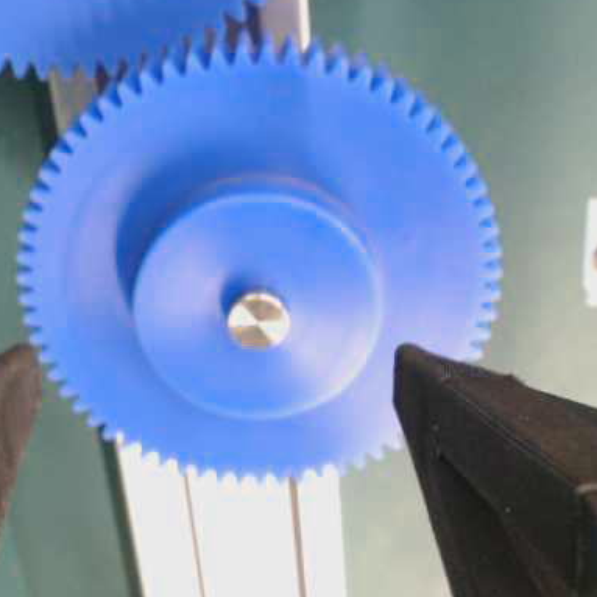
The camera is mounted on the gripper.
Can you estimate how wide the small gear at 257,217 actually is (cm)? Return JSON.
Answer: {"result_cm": 10.1}
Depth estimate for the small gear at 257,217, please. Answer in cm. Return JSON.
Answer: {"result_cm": 19.6}
